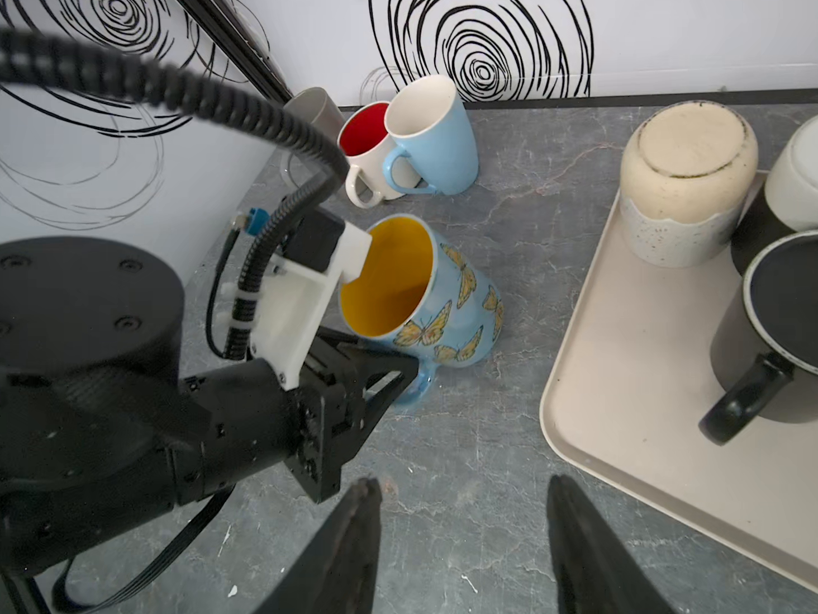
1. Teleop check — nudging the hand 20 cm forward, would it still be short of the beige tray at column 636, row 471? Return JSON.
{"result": false}
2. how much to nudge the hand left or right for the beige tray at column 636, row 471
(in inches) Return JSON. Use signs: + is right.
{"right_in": 5.0}
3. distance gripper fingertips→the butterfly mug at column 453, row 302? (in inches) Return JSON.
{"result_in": 6.6}
